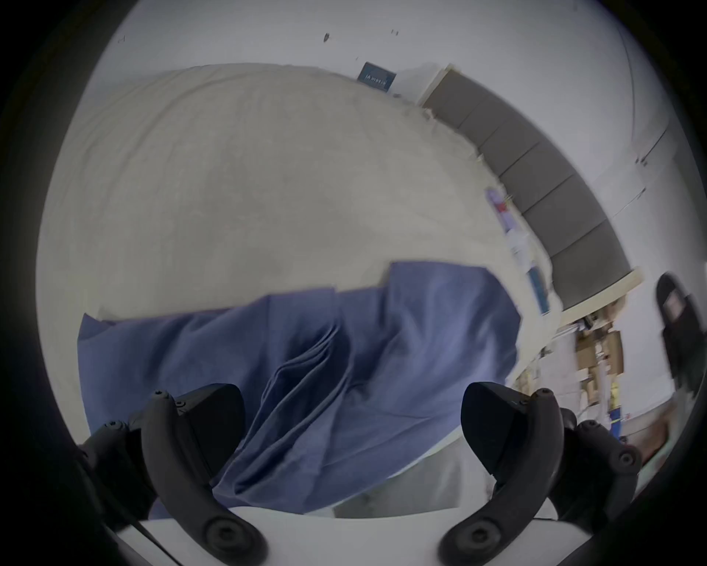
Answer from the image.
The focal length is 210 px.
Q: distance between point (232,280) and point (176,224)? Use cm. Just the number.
8
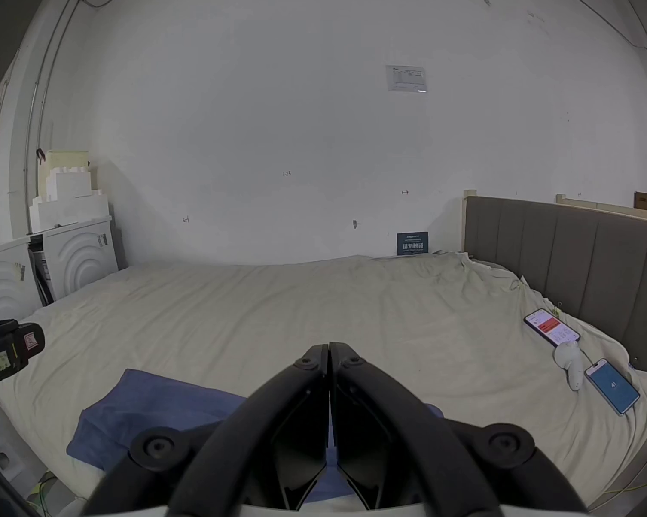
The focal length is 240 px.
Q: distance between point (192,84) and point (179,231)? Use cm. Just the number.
91
